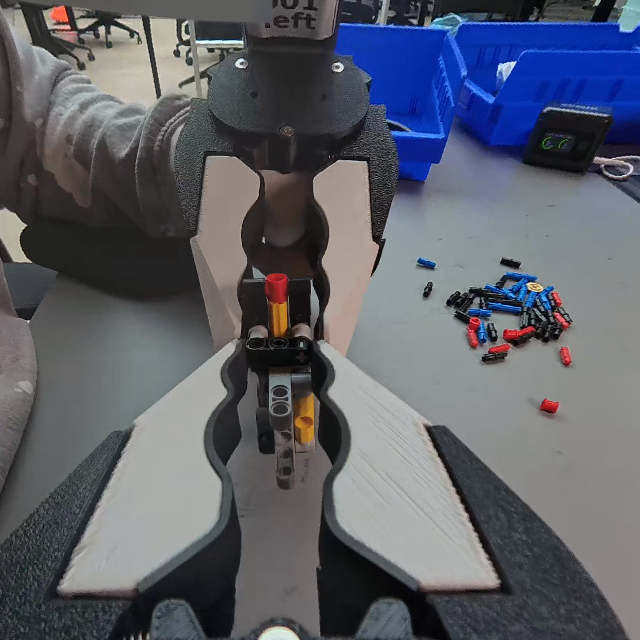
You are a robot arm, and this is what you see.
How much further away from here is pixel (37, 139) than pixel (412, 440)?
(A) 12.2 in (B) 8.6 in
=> (B) 8.6 in
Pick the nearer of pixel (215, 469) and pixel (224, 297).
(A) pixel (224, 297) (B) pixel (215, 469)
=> (B) pixel (215, 469)
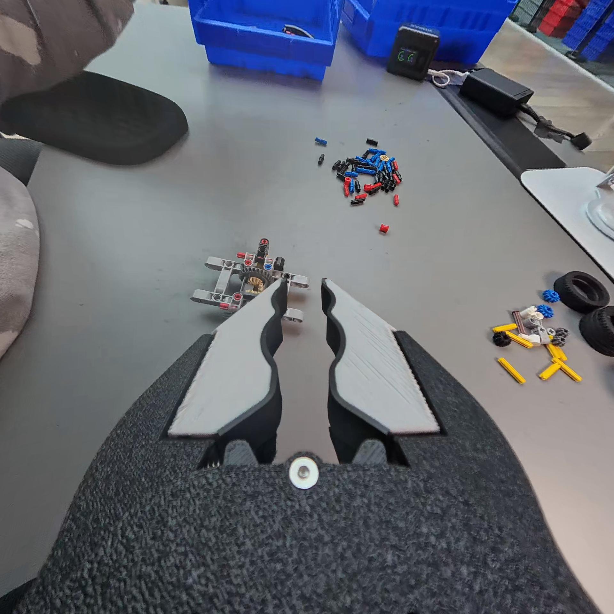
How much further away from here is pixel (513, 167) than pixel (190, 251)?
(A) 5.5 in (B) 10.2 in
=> (A) 5.5 in
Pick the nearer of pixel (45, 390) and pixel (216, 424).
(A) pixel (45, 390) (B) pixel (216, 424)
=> (B) pixel (216, 424)
